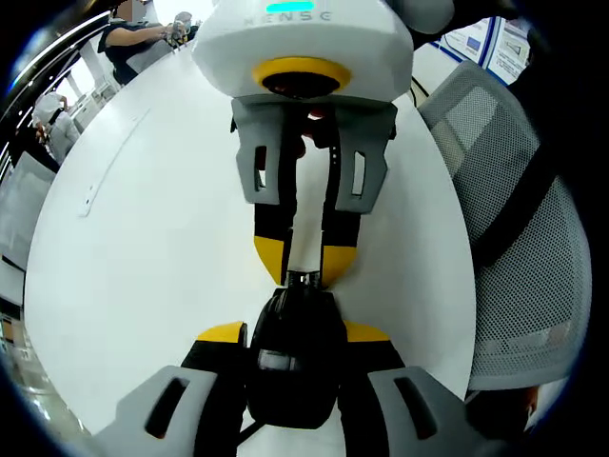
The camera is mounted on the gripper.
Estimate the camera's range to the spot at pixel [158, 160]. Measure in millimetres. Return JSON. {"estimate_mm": 240}
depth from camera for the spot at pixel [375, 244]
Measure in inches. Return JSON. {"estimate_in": 7.3}
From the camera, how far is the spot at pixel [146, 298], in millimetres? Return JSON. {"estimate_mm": 162}
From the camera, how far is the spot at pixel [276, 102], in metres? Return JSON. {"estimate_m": 0.088}
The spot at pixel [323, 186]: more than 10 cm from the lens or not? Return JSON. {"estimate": true}
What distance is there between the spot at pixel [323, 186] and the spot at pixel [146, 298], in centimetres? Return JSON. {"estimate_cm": 23.0}
